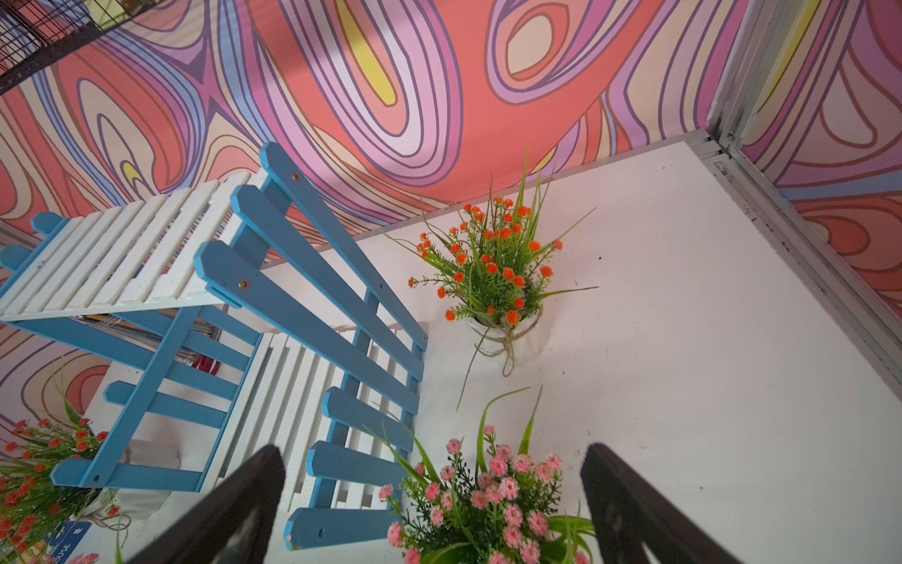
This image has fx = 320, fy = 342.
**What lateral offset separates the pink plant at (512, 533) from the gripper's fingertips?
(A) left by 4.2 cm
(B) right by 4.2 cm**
(B)

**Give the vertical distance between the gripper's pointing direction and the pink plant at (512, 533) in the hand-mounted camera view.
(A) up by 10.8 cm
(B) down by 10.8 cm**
(B)

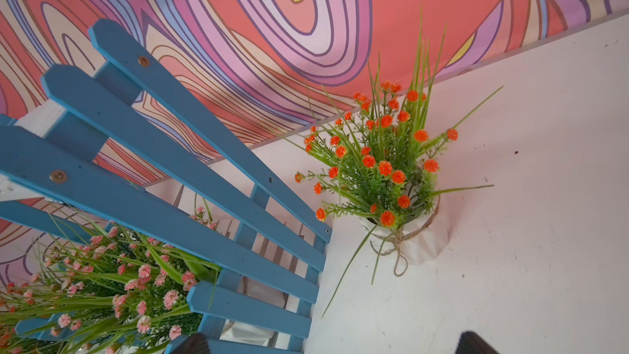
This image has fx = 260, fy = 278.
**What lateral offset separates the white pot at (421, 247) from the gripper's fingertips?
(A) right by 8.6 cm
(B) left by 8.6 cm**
(A)

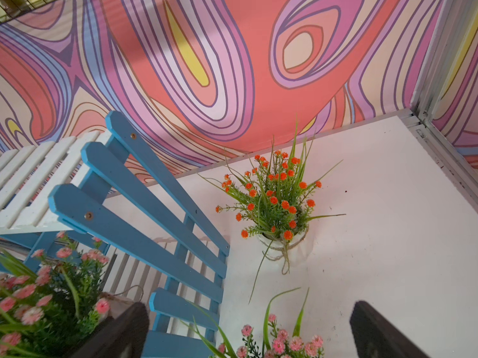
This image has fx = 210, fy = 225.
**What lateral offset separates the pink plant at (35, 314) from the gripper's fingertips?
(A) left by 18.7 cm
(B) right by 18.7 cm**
(A)

